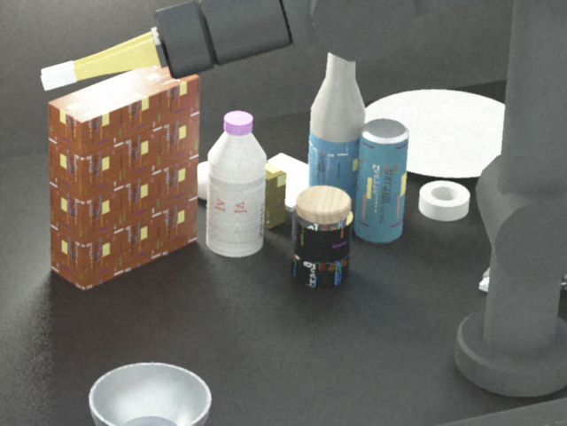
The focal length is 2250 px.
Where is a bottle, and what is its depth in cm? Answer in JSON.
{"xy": [337, 130], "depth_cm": 243.8}
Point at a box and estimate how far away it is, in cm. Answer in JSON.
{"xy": [122, 174], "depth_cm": 235.0}
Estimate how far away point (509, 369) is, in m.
2.231
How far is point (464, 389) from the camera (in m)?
2.257
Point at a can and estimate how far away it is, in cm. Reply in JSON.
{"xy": [381, 180], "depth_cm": 244.0}
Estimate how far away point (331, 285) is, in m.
2.400
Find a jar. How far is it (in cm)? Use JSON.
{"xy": [321, 237], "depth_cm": 236.6}
